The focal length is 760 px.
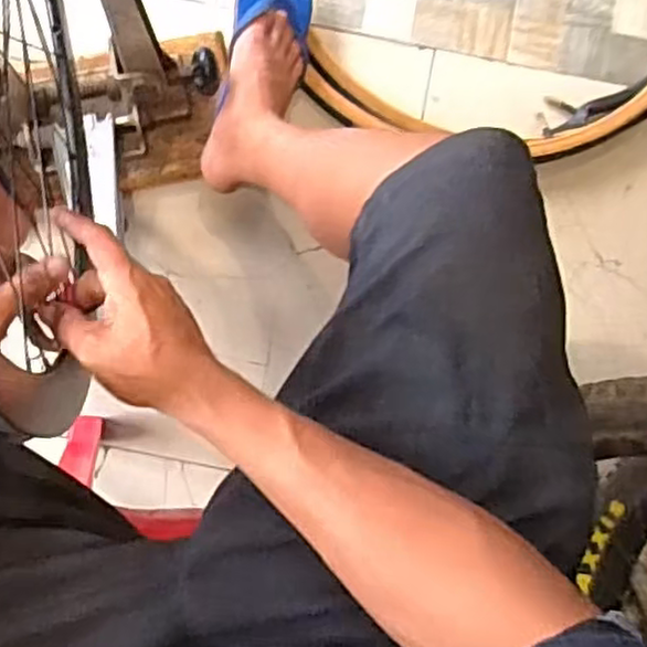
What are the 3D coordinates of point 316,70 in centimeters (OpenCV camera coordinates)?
(-0.9, -33.3, 97.6)

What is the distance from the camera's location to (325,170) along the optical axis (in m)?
0.681

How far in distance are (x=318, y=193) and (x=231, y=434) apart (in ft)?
0.949

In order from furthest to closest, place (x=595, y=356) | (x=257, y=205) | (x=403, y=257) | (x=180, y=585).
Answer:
(x=595, y=356), (x=257, y=205), (x=403, y=257), (x=180, y=585)

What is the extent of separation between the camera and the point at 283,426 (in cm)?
44.1

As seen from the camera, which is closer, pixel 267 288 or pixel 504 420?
pixel 504 420

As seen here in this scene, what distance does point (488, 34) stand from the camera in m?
1.040

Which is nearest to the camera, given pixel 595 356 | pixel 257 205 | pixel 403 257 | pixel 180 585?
pixel 180 585

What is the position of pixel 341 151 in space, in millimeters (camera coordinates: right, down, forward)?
(16, -154, 677)

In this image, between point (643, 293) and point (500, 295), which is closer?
point (500, 295)

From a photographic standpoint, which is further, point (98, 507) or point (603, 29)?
point (603, 29)

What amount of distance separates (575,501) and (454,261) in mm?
161

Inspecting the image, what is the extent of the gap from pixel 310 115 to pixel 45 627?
2.367ft

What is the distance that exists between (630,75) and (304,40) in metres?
0.447

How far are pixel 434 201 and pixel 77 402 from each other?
0.273 meters

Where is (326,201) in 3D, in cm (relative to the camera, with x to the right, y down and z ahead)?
(0.2, -10.6, 65.7)

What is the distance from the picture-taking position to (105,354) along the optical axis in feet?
1.503

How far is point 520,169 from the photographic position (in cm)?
52.8

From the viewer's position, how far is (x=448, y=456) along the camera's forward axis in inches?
18.96

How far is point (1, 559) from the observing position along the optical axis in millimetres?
452

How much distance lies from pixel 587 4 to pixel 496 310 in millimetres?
764

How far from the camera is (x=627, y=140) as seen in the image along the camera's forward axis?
104.6 centimetres

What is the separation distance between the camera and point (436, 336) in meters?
0.492
